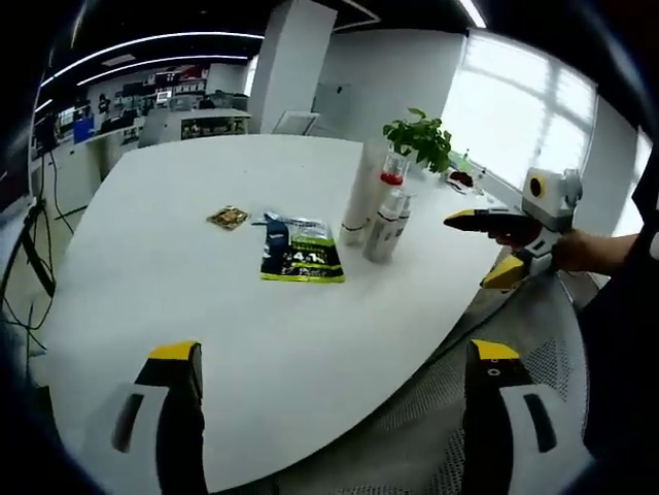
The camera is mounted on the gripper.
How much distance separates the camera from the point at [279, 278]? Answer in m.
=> The estimated depth of the point at [279, 278] from the camera is 0.289 m.
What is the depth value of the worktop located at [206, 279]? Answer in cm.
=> The depth of the worktop located at [206, 279] is 25.3 cm.
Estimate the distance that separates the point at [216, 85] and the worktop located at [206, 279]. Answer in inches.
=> The distance of the point at [216, 85] from the worktop located at [206, 279] is about 259.1 in.
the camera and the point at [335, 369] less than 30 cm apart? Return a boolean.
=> true
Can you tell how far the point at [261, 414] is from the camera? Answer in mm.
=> Looking through the camera, the point at [261, 414] is about 148 mm away.
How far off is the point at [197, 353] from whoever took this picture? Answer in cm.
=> From where the picture was taken, the point at [197, 353] is about 8.7 cm away.
